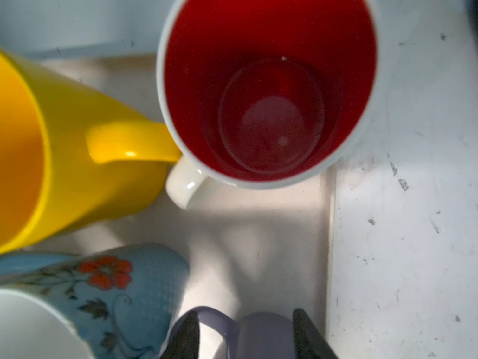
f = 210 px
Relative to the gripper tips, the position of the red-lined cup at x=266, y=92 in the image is higher.
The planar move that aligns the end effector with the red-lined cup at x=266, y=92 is 1 in to the right and 3 in up.
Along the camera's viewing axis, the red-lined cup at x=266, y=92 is 6 in out.
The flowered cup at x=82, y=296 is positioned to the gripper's left.
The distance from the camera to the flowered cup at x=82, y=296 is 3 in.
